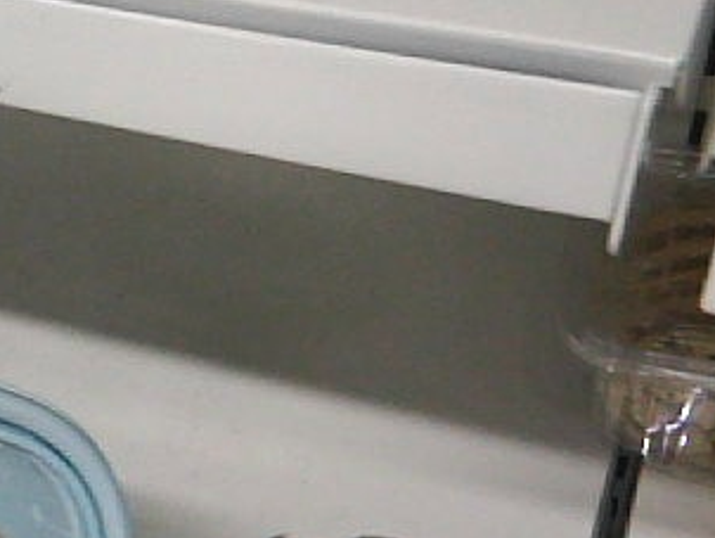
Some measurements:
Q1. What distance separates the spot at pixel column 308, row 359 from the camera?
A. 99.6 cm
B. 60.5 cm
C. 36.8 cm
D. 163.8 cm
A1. B

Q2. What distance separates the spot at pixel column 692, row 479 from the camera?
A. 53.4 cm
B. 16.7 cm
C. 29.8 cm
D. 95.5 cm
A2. A

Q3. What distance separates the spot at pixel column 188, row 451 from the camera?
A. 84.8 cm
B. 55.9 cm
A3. B

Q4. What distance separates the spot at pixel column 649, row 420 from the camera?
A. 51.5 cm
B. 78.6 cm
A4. A

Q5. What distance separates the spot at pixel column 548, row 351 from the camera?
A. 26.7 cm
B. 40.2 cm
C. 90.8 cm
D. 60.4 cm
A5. D

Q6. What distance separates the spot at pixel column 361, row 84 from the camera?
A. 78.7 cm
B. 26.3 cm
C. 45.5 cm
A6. B

